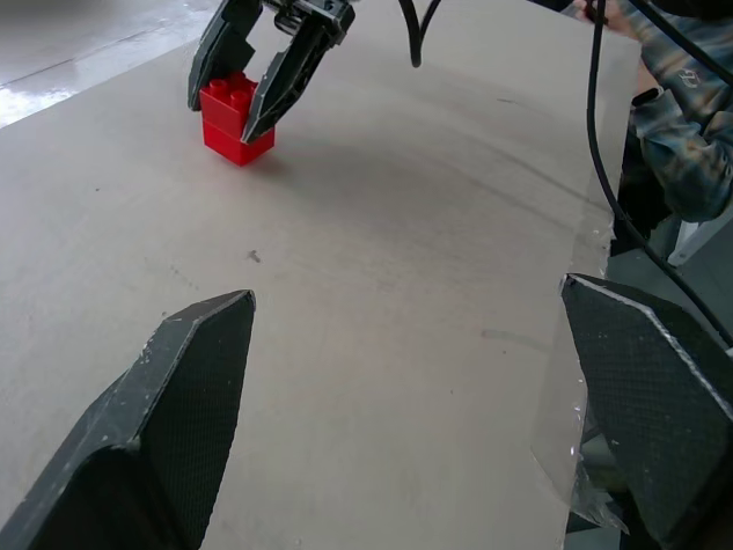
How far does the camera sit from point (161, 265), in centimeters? Its depth is about 21.8 cm.
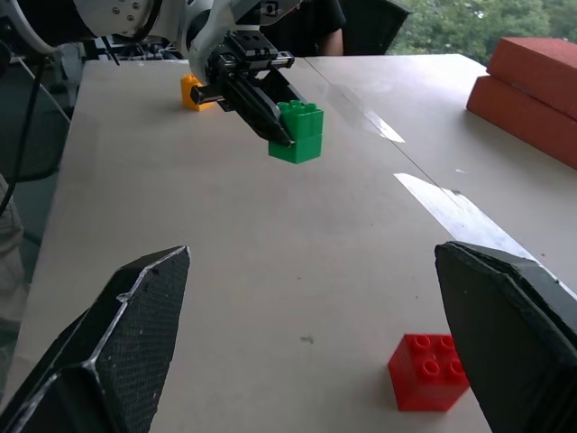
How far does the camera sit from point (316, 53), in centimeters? Its depth is about 96.9 cm.
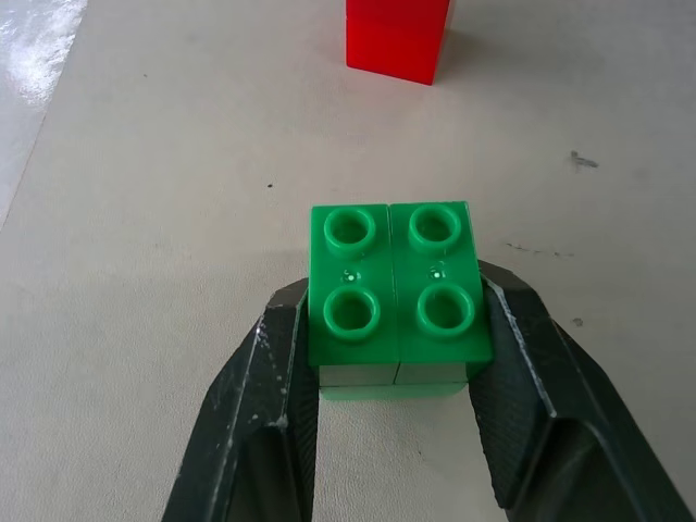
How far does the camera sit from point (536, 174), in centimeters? Its depth is about 12.6 cm.
